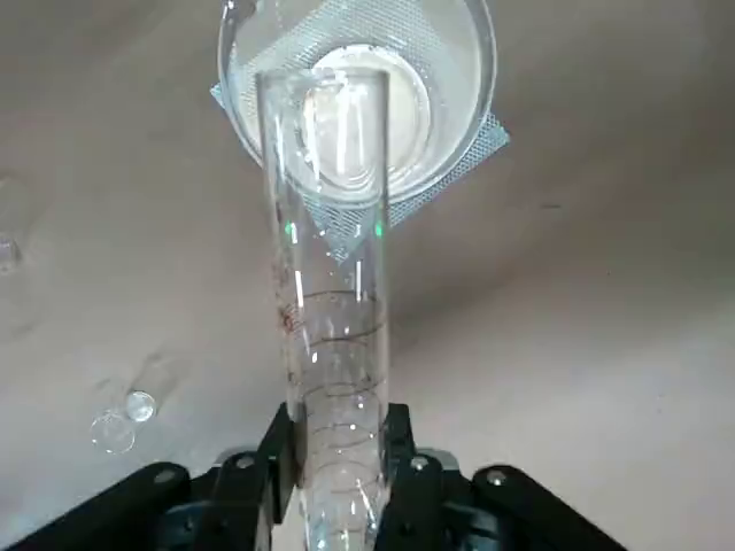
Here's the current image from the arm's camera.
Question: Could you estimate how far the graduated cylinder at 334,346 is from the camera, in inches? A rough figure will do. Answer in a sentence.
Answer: The graduated cylinder at 334,346 has a depth from the camera of 5 in.

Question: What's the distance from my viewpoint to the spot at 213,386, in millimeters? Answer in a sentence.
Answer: The range from the camera to the spot at 213,386 is 428 mm.

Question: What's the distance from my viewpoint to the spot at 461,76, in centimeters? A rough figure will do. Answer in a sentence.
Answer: The z-distance from the camera to the spot at 461,76 is 25 cm.

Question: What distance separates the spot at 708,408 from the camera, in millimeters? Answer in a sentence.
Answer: The spot at 708,408 lies at roughly 446 mm from the camera.

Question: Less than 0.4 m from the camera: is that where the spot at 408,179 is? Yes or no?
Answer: Yes

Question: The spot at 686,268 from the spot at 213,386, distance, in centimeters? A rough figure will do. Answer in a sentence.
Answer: A string stretched from the spot at 686,268 to the spot at 213,386 would measure 46 cm.

